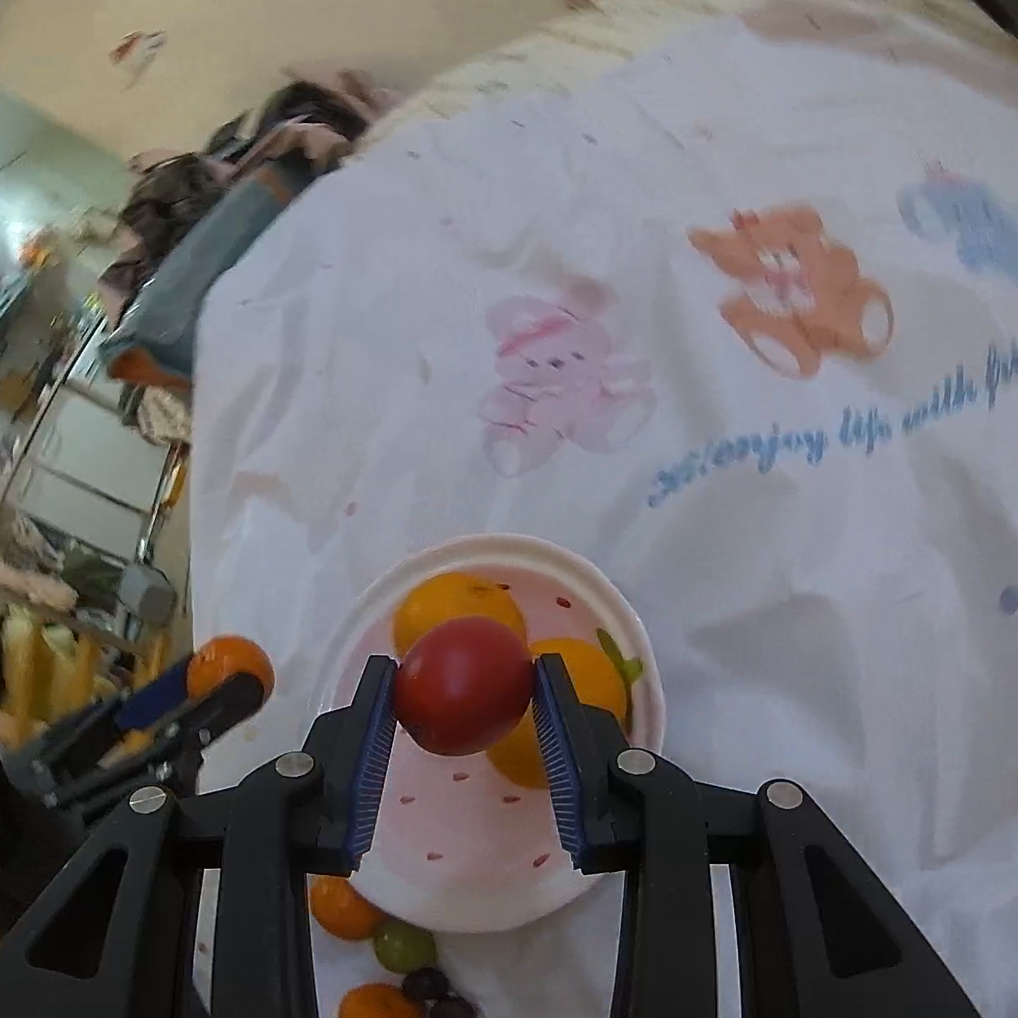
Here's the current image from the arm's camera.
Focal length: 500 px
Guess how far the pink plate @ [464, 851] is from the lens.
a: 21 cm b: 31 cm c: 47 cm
a
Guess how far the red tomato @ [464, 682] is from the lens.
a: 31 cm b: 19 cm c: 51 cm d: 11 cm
d
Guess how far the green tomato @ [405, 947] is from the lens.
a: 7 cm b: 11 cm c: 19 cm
c
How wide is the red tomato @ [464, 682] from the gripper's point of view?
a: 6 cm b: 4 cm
b
